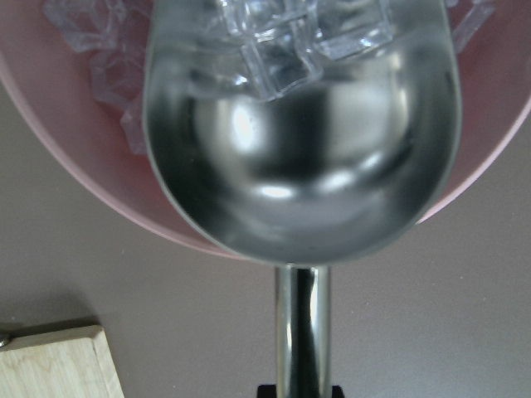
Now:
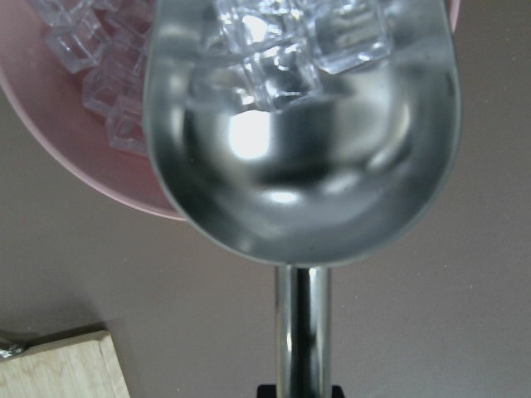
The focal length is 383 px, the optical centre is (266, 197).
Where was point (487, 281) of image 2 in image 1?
[500, 294]
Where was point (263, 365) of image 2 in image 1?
[264, 366]
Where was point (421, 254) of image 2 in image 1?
[438, 264]
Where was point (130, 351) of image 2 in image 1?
[124, 346]
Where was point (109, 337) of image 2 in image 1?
[102, 332]
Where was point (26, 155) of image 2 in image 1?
[11, 129]
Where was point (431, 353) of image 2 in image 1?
[435, 361]
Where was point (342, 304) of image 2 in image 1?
[351, 310]
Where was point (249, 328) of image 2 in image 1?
[253, 329]
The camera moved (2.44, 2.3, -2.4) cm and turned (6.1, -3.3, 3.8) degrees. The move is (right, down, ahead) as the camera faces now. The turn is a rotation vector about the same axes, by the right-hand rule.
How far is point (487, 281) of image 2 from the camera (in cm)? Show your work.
Same point in image 1: (500, 294)
Lens distortion: small
With the camera's turn undone = (500, 294) rotated by (-6.1, 3.3, -3.8) degrees = (548, 326)
Disparity in x = 548 - 487 = 61 px
Pixels from centre = 548 - 266 = 282 px
Depth = (focal length * move right - pixels from centre * move ahead) / disparity = (383 * 2.44 - 282 * (-2.4)) / 61 = (934.52 - (-676.8)) / 61 = 1611.32 / 61 = 26.4 cm
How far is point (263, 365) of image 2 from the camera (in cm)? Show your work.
Same point in image 1: (264, 366)
Lens distortion: small
With the camera's turn undone = (264, 366) rotated by (-6.1, 3.3, -3.8) degrees = (300, 417)
Disparity in y = 417 - 365 = 52 px
Pixels from centre = 417 - 197 = 220 px
Depth = (focal length * move down - pixels from centre * move ahead) / disparity = (383 * 2.3 - 220 * (-2.4)) / 52 = (880.9 - (-528)) / 52 = 1408.9 / 52 = 27.1 cm
